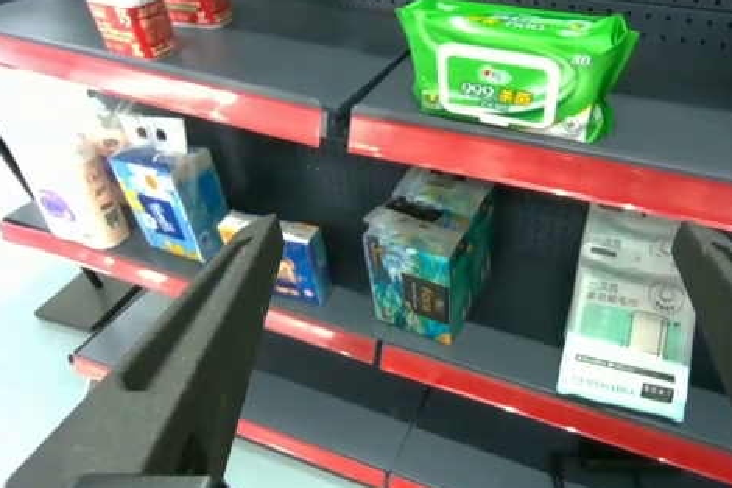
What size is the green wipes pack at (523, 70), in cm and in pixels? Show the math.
Real size ≈ 19.0 cm
Edge pixels: (410, 59), (616, 80)
Apparent size = √((616 - 410)² + (80 - 59)²) = 207 px
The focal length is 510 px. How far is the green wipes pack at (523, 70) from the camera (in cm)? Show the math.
Distance from the camera = focal length × real size / apparent size = 510 × 19.0 / 207 = 46.8 cm
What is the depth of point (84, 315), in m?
1.38
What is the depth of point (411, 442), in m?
1.03
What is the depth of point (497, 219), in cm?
88.2
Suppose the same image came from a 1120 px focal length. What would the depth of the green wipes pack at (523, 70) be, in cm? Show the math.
Distance from the camera = focal length × real size / apparent size = 1120 × 19.0 / 207 = 102.8 cm
